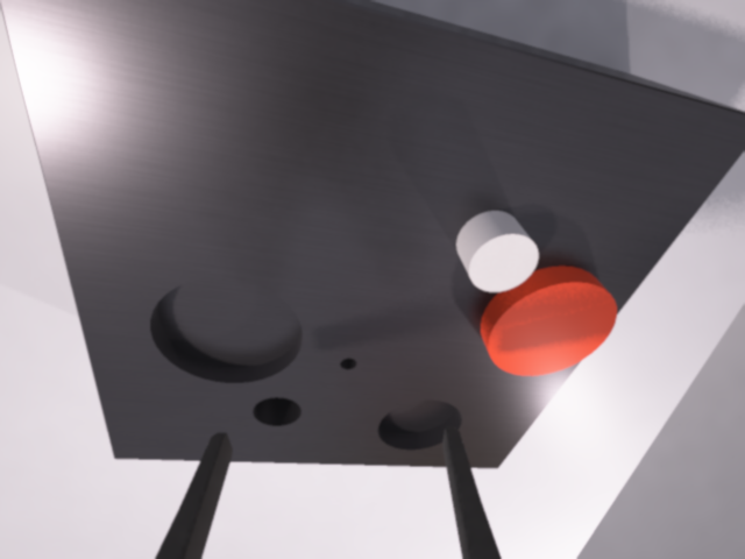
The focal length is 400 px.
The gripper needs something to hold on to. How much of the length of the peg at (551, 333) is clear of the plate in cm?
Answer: 0.8 centimeters
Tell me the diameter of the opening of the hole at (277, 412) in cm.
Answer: 1.8 centimeters
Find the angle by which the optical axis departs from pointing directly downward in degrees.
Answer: 38°
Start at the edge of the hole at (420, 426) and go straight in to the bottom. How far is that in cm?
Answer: 0.8 centimeters
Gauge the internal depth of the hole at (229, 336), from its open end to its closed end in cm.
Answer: 0.7 centimeters
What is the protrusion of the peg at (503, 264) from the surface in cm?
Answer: 1.2 centimeters
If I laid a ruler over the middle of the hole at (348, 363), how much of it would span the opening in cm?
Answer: 0.6 centimeters
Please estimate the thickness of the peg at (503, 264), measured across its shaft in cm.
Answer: 1.8 centimeters
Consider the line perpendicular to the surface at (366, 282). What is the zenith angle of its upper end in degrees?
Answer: 0°
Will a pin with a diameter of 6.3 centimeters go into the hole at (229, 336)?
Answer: No
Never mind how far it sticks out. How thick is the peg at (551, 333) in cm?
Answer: 4.0 centimeters
